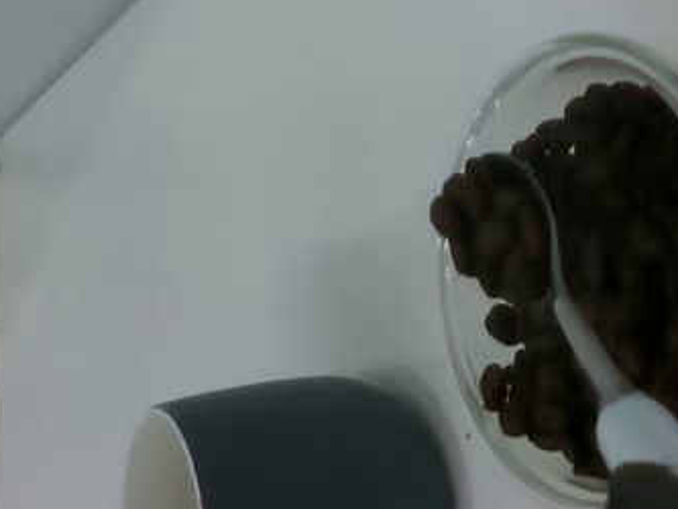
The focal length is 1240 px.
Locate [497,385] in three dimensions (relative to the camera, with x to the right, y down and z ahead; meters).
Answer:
(0.031, 0.026, 0.251)

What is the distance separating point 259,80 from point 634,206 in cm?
31.5

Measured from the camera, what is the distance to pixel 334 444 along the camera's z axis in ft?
1.257

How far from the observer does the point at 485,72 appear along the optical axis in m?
0.386

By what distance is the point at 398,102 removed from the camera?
430 millimetres

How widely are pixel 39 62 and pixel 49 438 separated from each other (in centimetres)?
24.7

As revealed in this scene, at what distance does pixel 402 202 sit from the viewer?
1.403ft

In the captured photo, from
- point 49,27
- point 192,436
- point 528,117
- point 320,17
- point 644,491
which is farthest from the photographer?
point 49,27

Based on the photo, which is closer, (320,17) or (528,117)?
(528,117)

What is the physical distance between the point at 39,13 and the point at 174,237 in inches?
6.92

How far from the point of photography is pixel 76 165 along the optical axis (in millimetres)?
764

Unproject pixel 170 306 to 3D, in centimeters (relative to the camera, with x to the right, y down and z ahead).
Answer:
(-8.5, 2.6, 62.1)

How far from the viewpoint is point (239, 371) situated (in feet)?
1.791

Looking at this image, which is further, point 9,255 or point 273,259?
point 9,255

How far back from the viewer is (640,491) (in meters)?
0.120

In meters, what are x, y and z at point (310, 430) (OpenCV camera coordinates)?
(-0.009, 0.054, 0.384)

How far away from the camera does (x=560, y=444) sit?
0.777ft

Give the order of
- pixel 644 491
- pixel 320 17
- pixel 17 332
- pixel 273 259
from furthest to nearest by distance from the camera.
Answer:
pixel 17 332, pixel 273 259, pixel 320 17, pixel 644 491

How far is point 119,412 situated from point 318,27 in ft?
0.962

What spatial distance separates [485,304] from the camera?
0.859 ft

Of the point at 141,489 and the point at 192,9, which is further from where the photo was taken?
the point at 192,9

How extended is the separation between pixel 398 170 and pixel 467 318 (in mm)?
171

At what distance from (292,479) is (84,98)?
434 millimetres
